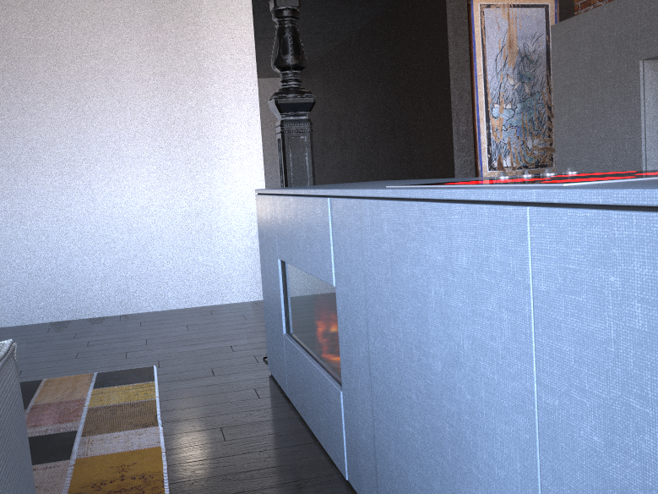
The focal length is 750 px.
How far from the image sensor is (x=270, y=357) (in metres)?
3.34

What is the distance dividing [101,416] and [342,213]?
1.54 meters

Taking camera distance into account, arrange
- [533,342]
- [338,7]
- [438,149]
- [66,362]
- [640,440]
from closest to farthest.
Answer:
1. [640,440]
2. [533,342]
3. [66,362]
4. [438,149]
5. [338,7]

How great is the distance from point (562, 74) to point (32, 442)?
3.97m

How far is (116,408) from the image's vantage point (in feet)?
9.91

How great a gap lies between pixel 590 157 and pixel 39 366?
3.50 m

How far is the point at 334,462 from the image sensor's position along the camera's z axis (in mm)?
2266

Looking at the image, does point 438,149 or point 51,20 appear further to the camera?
point 438,149

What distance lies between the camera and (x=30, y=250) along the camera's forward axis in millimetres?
5163

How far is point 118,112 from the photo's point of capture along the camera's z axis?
524 cm

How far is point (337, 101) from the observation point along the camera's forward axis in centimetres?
909

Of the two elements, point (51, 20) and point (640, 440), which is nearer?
point (640, 440)

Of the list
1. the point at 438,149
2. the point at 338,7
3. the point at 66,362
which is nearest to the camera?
the point at 66,362

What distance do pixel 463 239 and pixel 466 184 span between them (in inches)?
6.6

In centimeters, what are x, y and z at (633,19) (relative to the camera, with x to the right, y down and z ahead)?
(174, -130, 424)

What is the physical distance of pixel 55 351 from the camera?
4243 mm

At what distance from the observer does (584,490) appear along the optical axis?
0.91 metres

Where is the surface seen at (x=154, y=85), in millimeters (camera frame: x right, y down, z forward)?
(-1226, -1129, 5278)

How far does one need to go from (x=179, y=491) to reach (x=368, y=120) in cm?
618

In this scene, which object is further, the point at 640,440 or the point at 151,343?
the point at 151,343

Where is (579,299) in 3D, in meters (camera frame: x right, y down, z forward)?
(0.30, 0.06, 0.89)

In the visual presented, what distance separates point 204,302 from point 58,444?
286cm

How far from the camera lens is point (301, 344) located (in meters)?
2.70
